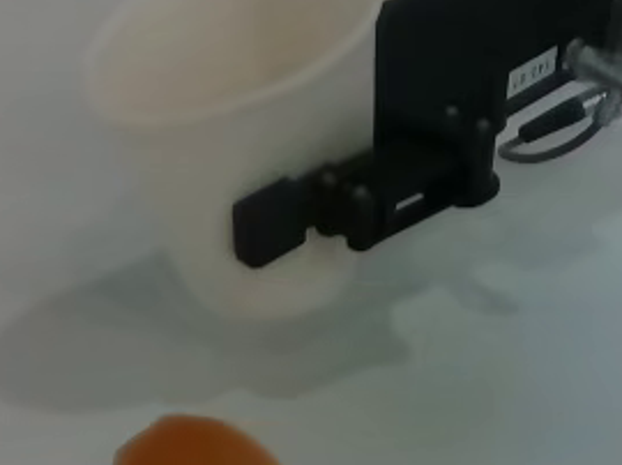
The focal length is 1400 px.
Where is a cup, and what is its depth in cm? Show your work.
Position in the image: (238, 116)
Endpoints: (104, 120), (371, 134)
Apparent size = √((371 - 104)² + (134 - 120)²) = 267 px
Physical size ≈ 6.8 cm
Depth = focal length × physical size / apparent size = 1400 × 6.8 / 267 = 35.7 cm
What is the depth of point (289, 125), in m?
0.34
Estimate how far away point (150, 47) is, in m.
0.37
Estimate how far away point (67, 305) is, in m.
0.43
